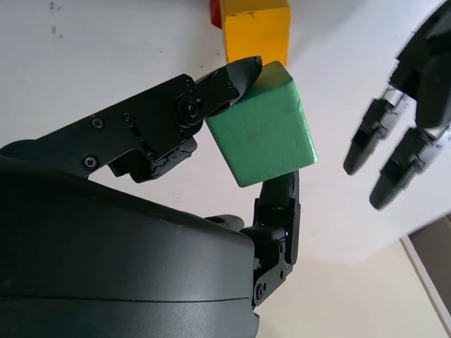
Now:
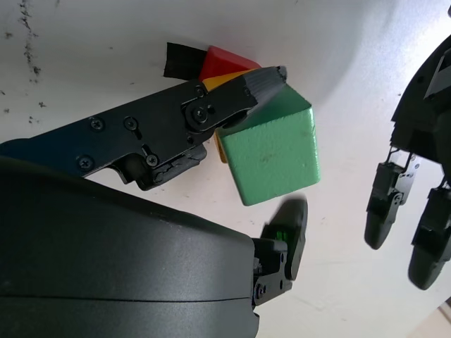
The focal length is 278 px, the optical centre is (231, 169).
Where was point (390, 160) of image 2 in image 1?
[385, 97]
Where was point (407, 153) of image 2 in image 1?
[401, 93]
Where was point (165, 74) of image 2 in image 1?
out of view
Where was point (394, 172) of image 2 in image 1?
[384, 109]
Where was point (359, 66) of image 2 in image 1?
out of view
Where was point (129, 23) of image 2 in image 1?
out of view
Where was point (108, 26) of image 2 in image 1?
out of view
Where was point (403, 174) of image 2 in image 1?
[391, 111]
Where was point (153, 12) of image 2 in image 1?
out of view
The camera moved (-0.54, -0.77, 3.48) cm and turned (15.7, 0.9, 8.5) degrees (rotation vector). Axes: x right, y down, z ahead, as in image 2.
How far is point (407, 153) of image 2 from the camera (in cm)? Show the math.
In image 1: (401, 93)
Lens distortion: small
With the camera's turn undone = (401, 93) rotated by (-15.7, -0.9, -8.5) degrees = (381, 149)
Disparity in x = 381 − 407 = -26 px
Pixels from centre = 381 − 231 = 150 px
Depth = (focal length × move right − pixels from centre × move ahead) ÷ disparity = (278 × (-0.54) − 150 × 3.48) ÷ (-26) = (-150.12 − 522) ÷ (-26) = -672.12 ÷ (-26) = 25.9 cm
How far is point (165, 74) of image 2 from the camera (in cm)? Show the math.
In image 1: out of view, so can't triangulate
Depth ≈ 24.8 cm
